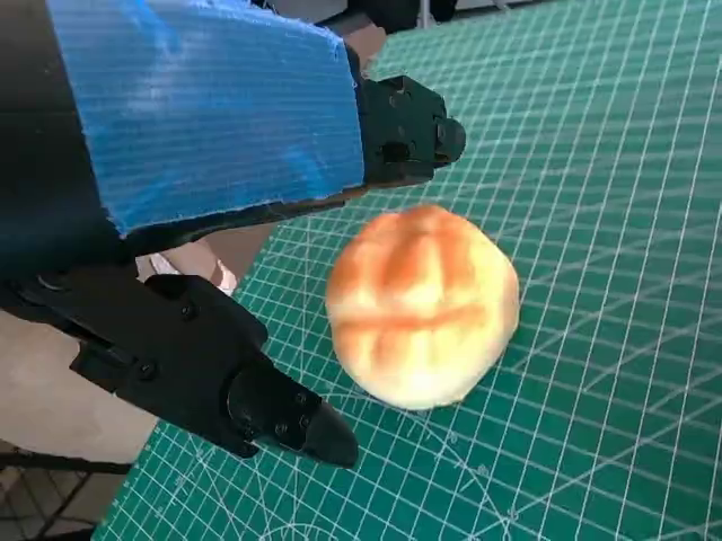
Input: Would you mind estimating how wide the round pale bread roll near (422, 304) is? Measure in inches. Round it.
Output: 3 in
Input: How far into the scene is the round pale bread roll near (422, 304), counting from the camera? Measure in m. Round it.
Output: 0.15 m
